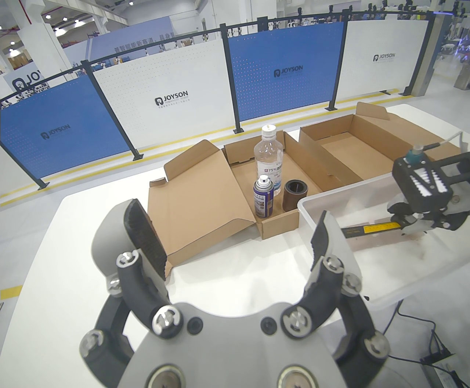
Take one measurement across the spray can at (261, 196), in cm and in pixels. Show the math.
Real size ≈ 4.3 cm
Edge pixels: (253, 197), (273, 195)
Size in pixels = √((273 - 253)² + (197 - 195)²) = 20 px
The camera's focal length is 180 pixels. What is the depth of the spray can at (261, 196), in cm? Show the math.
Distance from the camera = focal length × real size / size in pixels = 180 × 4.3 / 20 = 38.7 cm
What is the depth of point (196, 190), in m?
0.491
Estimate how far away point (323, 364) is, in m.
0.051
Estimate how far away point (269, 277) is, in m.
0.341
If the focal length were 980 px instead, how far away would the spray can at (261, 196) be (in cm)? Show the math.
Distance from the camera = focal length × real size / size in pixels = 980 × 4.3 / 20 = 210.7 cm
